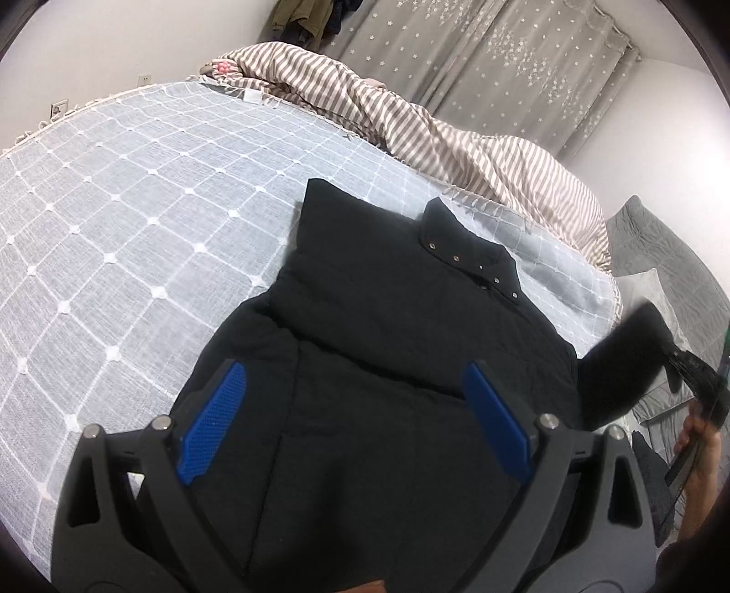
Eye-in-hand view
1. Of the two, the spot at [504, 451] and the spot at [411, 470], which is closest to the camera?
spot at [504, 451]
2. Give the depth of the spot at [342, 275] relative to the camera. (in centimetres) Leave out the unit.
26.3
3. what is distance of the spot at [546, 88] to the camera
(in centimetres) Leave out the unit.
131.4
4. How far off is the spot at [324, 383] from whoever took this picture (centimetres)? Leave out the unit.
20.0
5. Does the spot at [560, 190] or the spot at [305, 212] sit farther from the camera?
spot at [560, 190]
